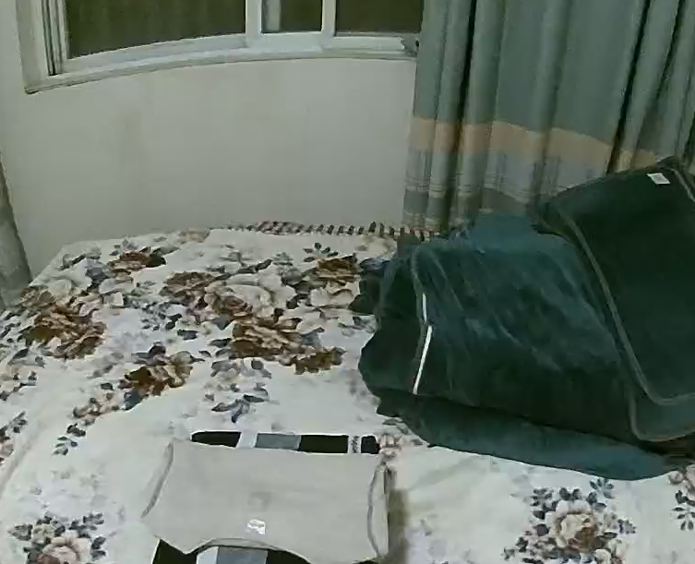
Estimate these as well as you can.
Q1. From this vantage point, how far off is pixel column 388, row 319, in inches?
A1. Approximately 45.5 inches.

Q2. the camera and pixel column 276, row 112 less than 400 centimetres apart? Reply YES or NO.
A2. YES

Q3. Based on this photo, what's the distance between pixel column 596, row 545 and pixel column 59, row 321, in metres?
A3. About 1.515 metres apart.

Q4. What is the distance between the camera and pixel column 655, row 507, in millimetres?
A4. It's 954 millimetres away.

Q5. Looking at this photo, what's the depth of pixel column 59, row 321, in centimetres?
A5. It's about 154.9 centimetres away.

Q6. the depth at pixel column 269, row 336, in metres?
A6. Roughly 1.449 metres from the viewpoint.

